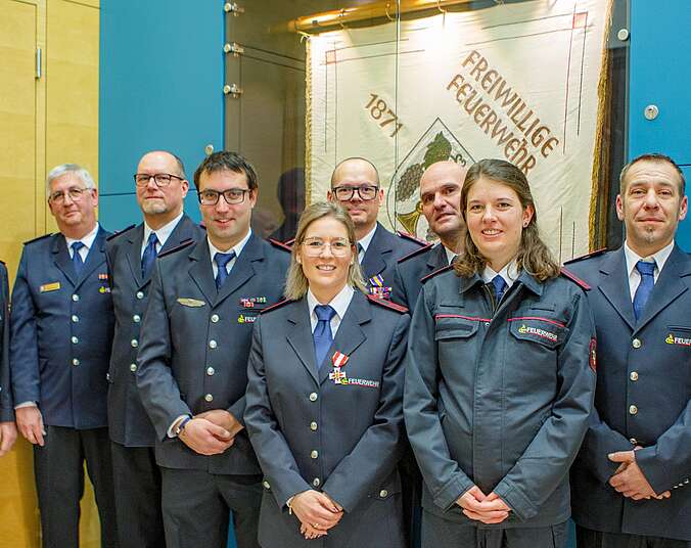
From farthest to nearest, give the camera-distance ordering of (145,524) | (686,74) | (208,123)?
(208,123) > (145,524) > (686,74)

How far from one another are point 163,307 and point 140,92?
1.73 meters

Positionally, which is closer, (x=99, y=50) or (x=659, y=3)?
(x=659, y=3)

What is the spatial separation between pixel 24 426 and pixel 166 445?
3.16 ft

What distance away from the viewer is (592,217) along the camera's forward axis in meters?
2.86

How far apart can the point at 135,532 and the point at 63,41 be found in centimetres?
246

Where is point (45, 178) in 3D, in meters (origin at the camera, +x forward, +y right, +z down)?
(3.96, -1.50, -0.48)

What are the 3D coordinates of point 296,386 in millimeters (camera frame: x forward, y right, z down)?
(2367, -146, 339)

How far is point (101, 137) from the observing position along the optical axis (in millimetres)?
4199

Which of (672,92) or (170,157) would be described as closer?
(672,92)

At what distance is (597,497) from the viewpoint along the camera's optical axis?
2326mm

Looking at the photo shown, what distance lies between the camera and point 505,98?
10.1ft

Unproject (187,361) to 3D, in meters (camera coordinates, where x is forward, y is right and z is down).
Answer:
(2.70, -0.54, 0.30)

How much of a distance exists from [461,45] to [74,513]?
2.58 m

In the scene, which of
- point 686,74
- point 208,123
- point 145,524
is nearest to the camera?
point 686,74

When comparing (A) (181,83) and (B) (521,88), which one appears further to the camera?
(A) (181,83)

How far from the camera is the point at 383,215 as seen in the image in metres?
3.42

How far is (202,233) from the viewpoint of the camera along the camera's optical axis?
10.7 feet

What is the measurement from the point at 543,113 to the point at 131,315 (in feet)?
5.82

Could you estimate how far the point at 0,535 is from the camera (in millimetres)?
3701

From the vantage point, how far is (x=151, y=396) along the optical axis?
2.66 m

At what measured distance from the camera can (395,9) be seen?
3332mm

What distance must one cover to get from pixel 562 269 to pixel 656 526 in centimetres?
77
